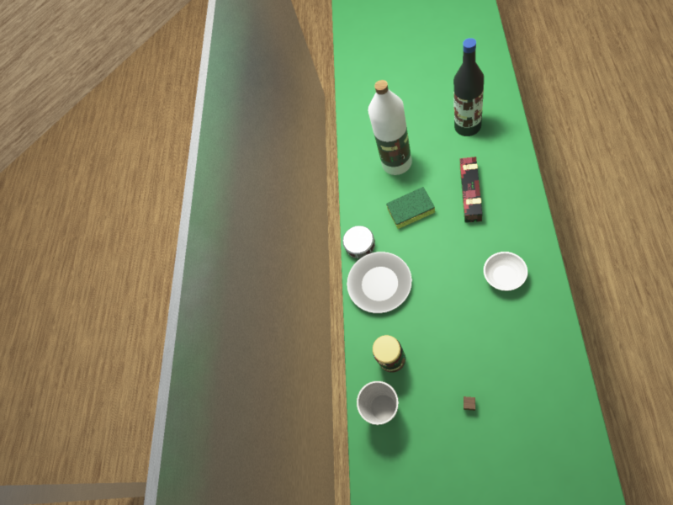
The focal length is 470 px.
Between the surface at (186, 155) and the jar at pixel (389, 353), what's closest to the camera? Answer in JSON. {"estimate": "jar at pixel (389, 353)"}
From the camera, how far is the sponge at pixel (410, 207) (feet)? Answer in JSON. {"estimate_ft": 4.2}
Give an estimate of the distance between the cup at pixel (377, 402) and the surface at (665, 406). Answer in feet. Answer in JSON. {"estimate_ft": 3.7}
